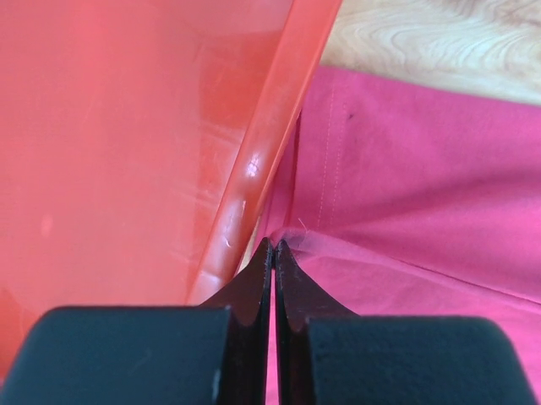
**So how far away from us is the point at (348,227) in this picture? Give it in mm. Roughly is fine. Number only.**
187

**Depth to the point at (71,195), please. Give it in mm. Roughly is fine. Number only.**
205

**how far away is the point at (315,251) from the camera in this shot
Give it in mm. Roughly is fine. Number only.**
194

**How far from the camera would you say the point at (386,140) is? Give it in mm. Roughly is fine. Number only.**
172

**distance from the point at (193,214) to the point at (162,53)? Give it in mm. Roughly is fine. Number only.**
91

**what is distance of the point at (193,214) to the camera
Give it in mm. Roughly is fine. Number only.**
197

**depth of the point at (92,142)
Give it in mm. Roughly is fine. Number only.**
195

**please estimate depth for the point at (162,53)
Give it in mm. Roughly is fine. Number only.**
178

